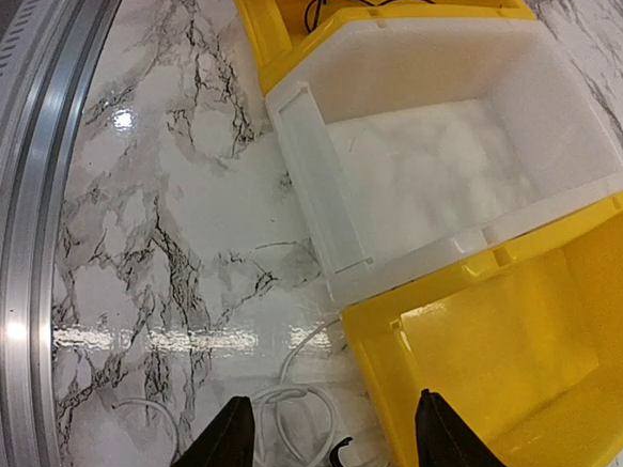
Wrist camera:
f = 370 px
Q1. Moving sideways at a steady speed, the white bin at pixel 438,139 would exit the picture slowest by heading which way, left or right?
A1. left

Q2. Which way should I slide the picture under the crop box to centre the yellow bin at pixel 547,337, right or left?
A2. left

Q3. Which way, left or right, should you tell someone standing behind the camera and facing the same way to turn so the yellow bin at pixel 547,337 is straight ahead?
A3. right

